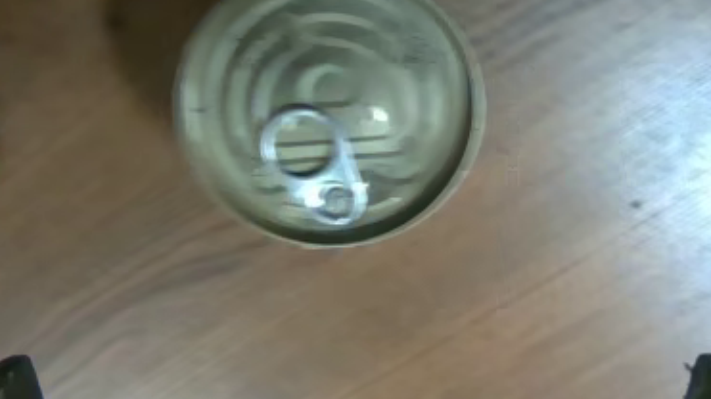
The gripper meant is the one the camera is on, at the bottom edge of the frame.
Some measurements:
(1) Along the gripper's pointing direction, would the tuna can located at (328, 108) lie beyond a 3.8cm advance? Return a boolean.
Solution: true
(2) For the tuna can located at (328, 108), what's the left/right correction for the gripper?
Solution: Measured sideways from the fingers, the position of the tuna can located at (328, 108) is 1.1cm to the left.
